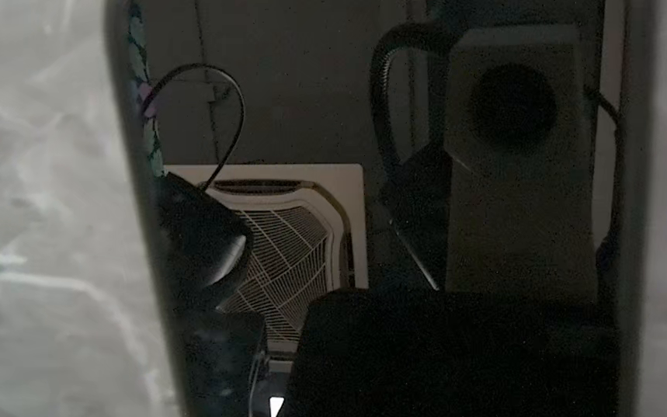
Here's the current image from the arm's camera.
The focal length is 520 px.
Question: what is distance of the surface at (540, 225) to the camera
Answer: 7.8 cm

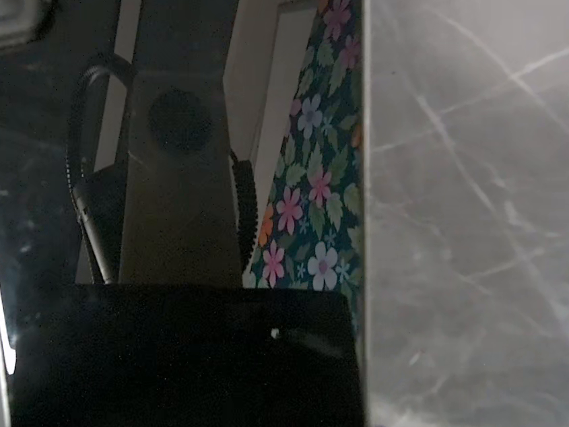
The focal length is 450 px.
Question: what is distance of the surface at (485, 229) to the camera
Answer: 13.6 cm

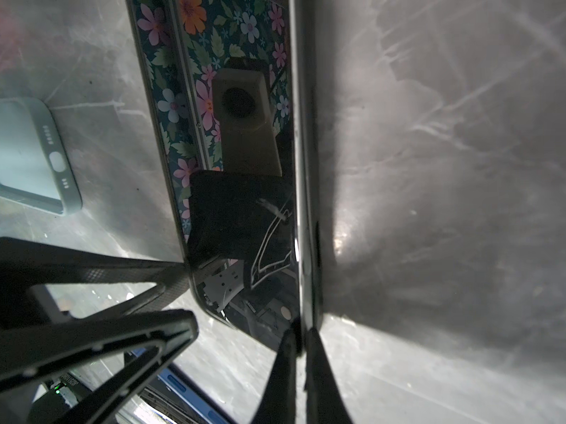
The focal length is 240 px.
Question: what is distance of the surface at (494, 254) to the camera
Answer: 6.6 cm

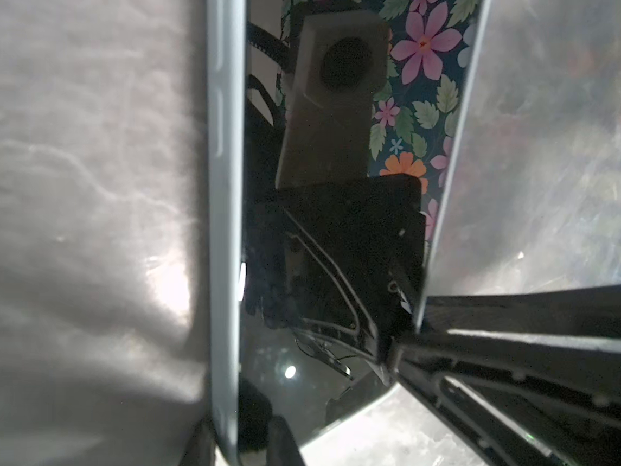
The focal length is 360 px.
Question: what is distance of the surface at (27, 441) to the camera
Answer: 6.2 cm

